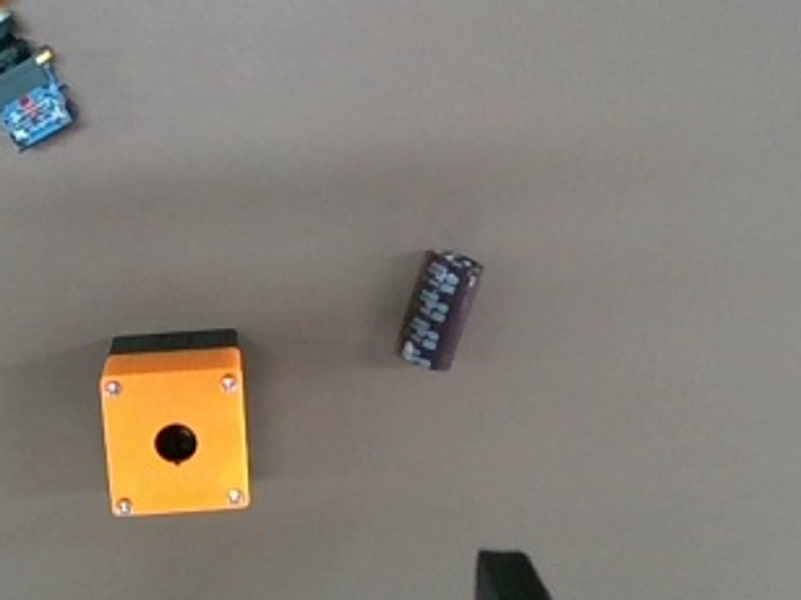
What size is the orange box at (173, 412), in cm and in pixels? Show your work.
Physical size ≈ 9.3 cm
Opposite edges: (169, 336), (179, 513)
Size in the image = √((179 - 169)² + (513 - 336)²) = 177 px
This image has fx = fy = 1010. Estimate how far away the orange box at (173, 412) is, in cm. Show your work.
Depth = focal length × physical size / size in the image = 1010 × 9.3 / 177 = 53.1 cm
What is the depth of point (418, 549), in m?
0.603
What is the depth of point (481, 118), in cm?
55.0
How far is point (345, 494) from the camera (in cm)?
59.4
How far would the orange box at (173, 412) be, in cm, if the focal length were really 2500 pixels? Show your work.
Depth = focal length × physical size / size in the image = 2500 × 9.3 / 177 = 131.4 cm
